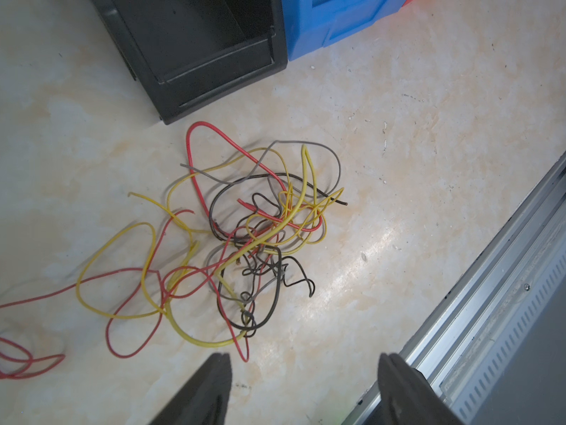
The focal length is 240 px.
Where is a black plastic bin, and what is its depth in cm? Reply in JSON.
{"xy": [180, 39], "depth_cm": 21.1}
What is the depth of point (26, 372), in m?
0.171
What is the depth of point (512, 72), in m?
0.356
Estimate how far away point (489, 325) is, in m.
0.315
